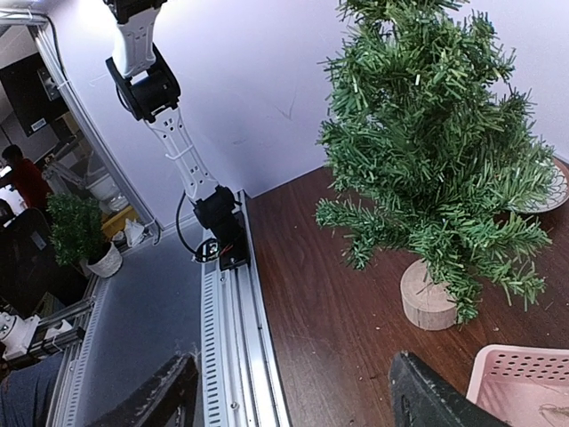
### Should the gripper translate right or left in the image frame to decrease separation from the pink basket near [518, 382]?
right

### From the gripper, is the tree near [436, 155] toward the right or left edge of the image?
right

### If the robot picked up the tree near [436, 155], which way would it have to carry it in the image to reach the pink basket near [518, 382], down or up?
down

